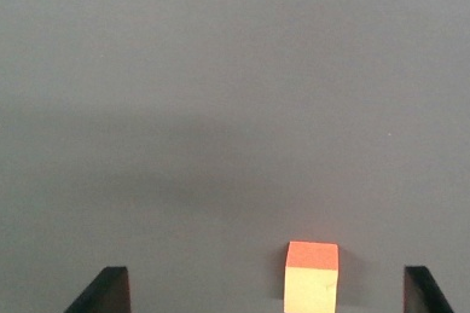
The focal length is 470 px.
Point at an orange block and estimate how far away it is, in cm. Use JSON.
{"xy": [313, 261], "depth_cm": 55.0}
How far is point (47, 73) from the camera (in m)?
0.568
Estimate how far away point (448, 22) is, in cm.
51.4
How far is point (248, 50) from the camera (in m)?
0.540
